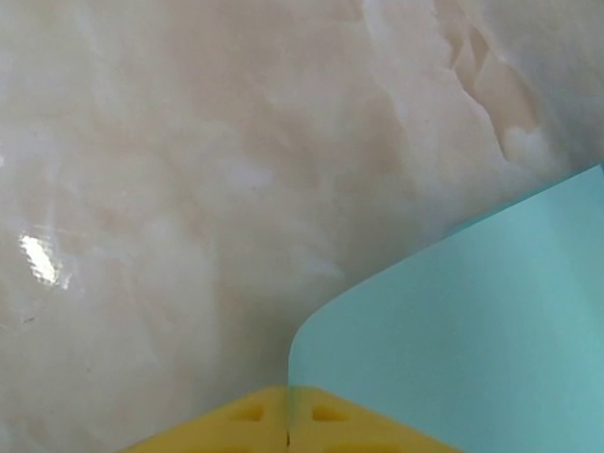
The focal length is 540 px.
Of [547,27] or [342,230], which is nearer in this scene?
[342,230]

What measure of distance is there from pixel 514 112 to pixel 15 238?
0.154 meters

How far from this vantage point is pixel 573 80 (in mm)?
195

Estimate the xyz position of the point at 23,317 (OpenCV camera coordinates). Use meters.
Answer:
(-0.058, 0.019, 0.109)

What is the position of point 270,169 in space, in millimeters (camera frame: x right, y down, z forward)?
(-8, -15, 139)

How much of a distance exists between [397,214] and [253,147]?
0.046 metres

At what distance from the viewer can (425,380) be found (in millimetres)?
140

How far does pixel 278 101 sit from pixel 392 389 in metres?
0.081

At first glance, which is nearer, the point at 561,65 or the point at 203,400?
the point at 203,400

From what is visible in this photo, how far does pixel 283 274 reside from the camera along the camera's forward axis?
0.135 m

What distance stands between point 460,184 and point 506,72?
4.8cm

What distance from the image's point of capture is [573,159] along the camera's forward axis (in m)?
0.187

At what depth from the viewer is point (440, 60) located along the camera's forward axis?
17.0 cm

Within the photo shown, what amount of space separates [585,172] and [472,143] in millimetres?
37

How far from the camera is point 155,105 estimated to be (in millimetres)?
129

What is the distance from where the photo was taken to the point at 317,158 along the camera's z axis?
0.145 m

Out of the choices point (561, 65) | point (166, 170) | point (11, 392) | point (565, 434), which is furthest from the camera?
point (561, 65)

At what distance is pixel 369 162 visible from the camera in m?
0.152

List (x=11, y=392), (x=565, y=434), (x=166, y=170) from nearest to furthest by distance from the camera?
(x=11, y=392)
(x=166, y=170)
(x=565, y=434)

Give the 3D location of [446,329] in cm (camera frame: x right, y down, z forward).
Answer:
(3.9, 2.8, 14.4)

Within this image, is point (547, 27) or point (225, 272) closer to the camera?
point (225, 272)

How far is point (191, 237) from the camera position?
0.416 ft

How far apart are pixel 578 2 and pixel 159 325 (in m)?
0.196
